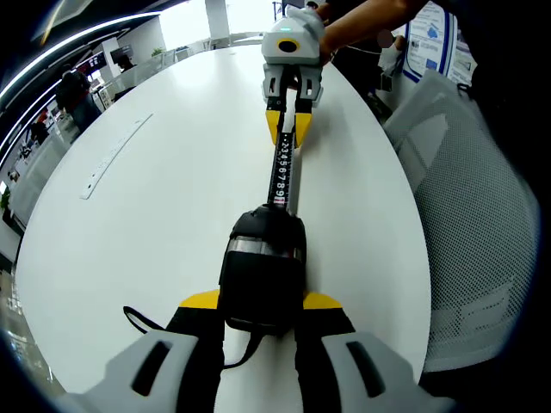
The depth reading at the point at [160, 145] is 11.2 inches.
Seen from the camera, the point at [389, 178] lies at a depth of 8.8 inches.
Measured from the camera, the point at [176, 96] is 17.2 inches away.
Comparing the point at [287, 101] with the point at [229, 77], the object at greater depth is the point at [229, 77].
